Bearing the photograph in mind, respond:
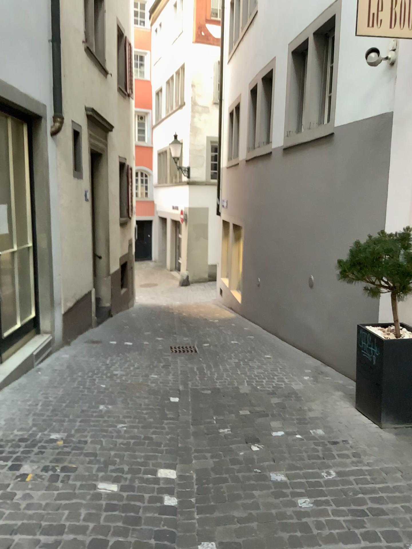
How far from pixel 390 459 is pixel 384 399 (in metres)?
0.59

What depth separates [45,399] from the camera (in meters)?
3.85

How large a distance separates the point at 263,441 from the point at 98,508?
1273 millimetres

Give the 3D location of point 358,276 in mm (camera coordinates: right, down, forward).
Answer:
(1179, 63, 3539)

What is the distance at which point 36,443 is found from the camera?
301cm

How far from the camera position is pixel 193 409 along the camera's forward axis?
3811 millimetres

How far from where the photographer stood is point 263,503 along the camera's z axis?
243 cm

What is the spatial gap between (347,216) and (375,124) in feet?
3.05

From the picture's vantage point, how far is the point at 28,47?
466 cm

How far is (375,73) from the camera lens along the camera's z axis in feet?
13.4

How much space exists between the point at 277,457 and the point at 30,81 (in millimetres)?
4256

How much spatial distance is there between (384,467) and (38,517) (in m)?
1.99

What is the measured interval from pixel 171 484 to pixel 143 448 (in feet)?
1.59

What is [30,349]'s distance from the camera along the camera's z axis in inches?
197

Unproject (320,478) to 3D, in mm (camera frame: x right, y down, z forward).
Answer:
(668, 1223, 2680)

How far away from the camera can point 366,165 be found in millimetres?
4387

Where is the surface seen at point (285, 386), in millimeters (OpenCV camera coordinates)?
(782, 1146, 4480)

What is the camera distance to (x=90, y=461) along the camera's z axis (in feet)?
9.18
